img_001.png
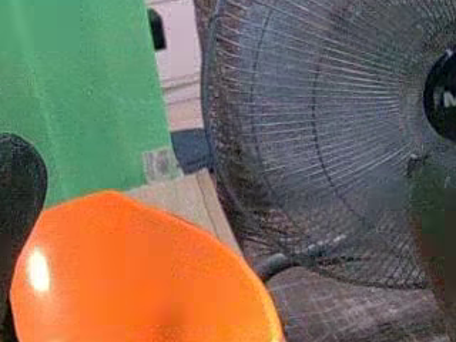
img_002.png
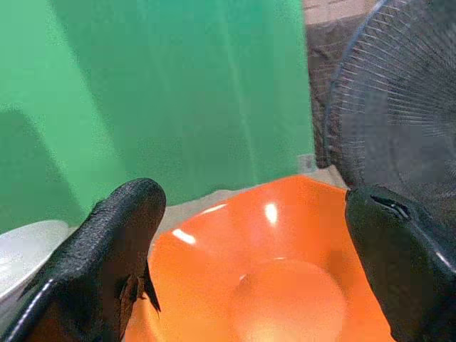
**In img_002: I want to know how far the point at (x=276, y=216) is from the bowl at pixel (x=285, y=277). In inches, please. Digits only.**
2.3

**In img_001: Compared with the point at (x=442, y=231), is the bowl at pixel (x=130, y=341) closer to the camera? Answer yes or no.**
No.

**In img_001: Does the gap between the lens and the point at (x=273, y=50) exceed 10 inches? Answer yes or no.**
Yes.

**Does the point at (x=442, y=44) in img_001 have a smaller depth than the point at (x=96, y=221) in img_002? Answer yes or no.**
No.

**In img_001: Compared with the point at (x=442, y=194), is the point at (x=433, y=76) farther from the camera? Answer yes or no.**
Yes.

